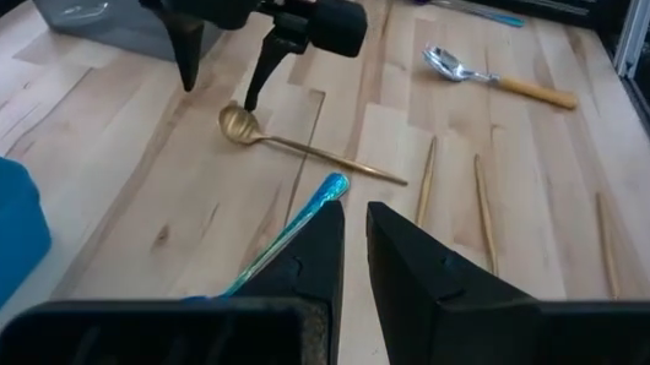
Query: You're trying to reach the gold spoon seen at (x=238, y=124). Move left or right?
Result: Left, judging by the image.
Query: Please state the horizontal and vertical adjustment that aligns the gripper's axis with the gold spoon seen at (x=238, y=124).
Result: Shift 83 mm left and 45 mm down.
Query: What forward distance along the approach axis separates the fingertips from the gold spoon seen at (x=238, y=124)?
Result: Looks like 240 mm.
